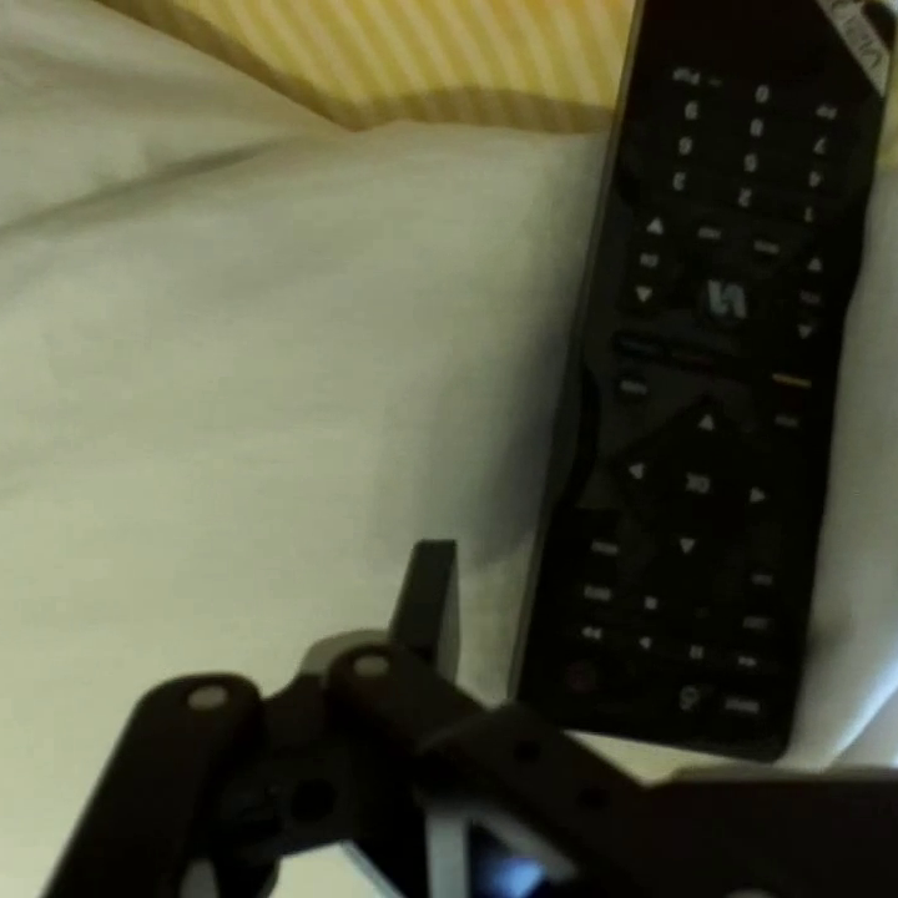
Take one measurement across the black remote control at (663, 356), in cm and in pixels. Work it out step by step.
Physical size ≈ 5.2 cm
Opposite edges: (570, 341), (837, 384)
Size in pixels = √((837 - 570)² + (384 - 341)²) = 270 px
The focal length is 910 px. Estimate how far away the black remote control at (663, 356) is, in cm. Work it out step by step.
Distance from the camera = focal length · physical size / size in pixels = 910 · 5.2 / 270 = 17.5 cm
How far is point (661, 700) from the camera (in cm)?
16.6
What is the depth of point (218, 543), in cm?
16.9
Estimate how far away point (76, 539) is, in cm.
16.8
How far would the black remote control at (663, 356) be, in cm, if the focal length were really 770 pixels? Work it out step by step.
Distance from the camera = focal length · physical size / size in pixels = 770 · 5.2 / 270 = 14.8 cm
